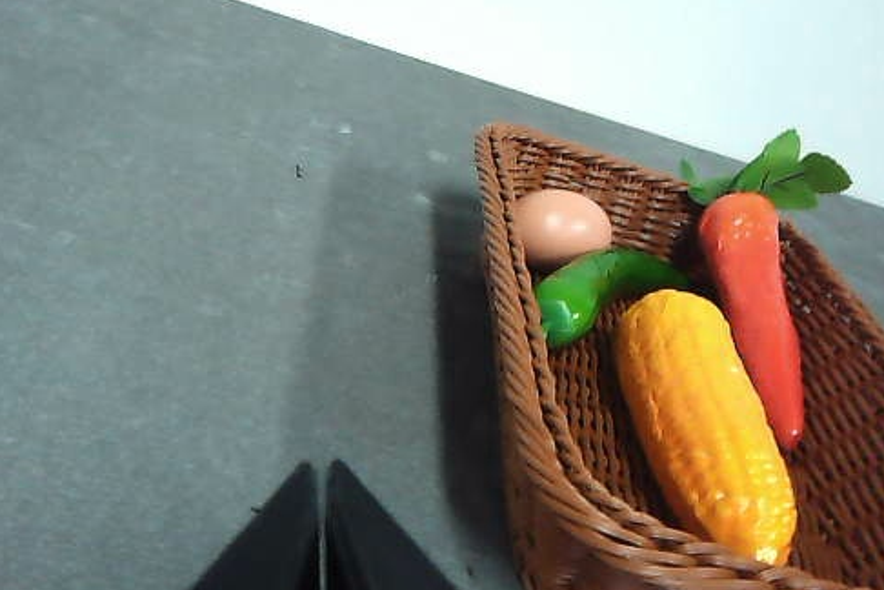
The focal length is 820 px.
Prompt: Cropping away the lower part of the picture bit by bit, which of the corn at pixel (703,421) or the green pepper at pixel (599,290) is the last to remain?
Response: the green pepper

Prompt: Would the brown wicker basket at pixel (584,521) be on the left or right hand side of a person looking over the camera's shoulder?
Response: right

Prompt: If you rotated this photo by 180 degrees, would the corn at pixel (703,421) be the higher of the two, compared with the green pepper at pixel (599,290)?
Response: yes

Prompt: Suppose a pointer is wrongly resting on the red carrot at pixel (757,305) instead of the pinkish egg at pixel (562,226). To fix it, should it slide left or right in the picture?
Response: left

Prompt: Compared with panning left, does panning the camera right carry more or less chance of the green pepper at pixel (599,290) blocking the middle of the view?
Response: more

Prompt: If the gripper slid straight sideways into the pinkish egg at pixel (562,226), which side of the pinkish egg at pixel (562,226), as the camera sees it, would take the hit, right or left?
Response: left

